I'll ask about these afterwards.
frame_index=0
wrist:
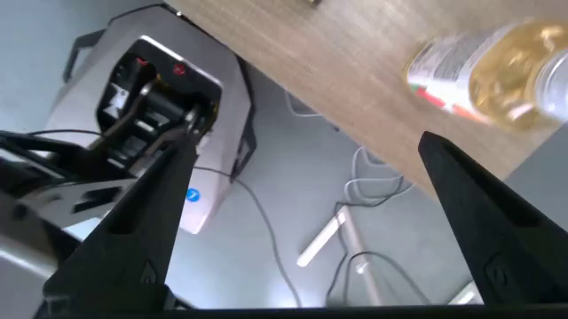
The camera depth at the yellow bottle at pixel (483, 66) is 7.4 inches.
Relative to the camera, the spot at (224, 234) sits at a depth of 49.8 inches.
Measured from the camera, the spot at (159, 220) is 3.5 inches away.
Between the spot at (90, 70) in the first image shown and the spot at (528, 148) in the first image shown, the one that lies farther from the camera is the spot at (90, 70) in the first image shown.
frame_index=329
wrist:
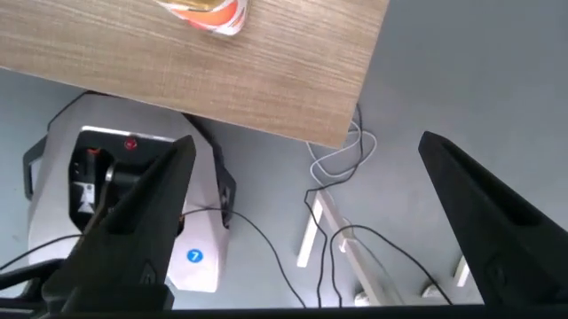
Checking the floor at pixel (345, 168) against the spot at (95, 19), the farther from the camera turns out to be the floor at pixel (345, 168).
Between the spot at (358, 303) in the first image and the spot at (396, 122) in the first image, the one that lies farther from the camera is the spot at (358, 303) in the first image.
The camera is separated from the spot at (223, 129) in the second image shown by 41.3 inches.
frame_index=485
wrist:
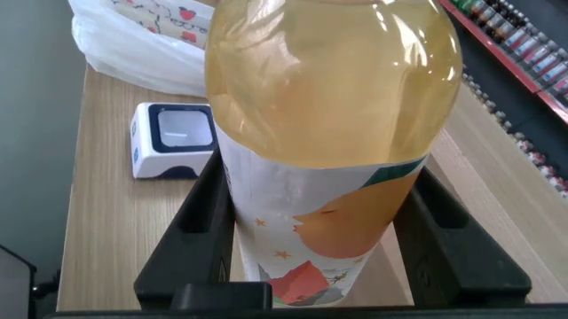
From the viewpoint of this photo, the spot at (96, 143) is 14.9 inches away.
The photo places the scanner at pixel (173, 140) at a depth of 14.7 inches.
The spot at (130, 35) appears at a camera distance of 16.5 inches.
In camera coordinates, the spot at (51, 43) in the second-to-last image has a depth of 10.3 inches.
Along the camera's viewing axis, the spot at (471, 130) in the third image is 13.7 inches out.
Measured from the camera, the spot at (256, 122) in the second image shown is 11.8 inches away.
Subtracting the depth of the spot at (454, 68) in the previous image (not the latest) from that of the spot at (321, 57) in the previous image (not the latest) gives -30.6 inches.
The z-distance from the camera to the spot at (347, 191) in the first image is 46.9 inches.
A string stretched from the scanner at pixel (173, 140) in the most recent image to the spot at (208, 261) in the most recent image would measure 12.9 inches.
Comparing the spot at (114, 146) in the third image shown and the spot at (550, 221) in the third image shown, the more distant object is the spot at (114, 146) in the third image shown.
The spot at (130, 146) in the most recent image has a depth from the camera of 15.8 inches.
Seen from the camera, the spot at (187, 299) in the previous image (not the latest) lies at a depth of 47.6 inches.
